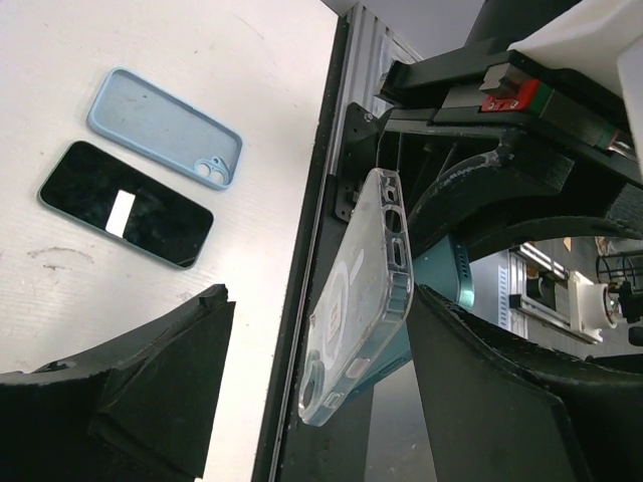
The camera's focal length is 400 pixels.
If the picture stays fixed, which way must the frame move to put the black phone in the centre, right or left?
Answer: Left.
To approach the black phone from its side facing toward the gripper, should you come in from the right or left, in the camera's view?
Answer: Right.
